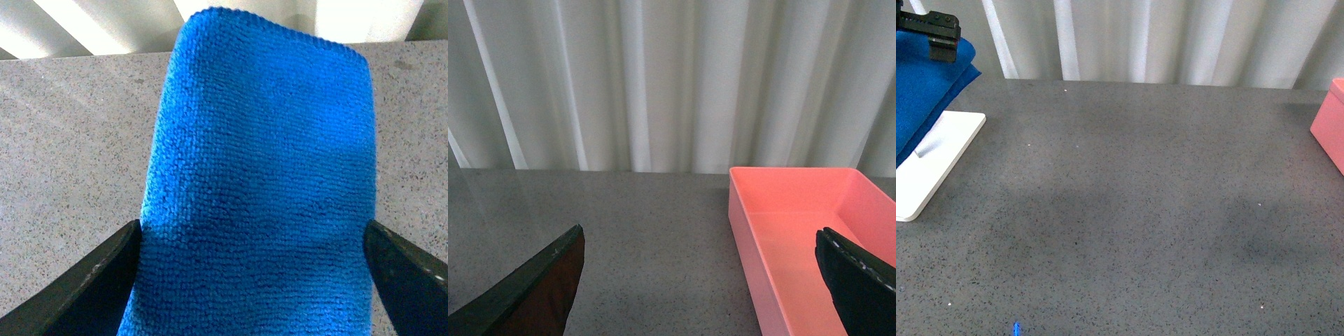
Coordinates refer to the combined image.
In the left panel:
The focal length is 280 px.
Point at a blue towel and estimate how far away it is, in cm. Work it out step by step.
Position in the image: (260, 140)
Endpoints: (147, 170), (375, 178)
Size in pixels = √((375 - 147)² + (178 - 170)²) = 228 px
Actual size ≈ 9.3 cm
Depth = focal length × actual size / size in pixels = 280 × 9.3 / 228 = 11.4 cm
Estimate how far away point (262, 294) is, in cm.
9.4
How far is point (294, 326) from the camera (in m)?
0.095
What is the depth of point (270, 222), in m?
0.100
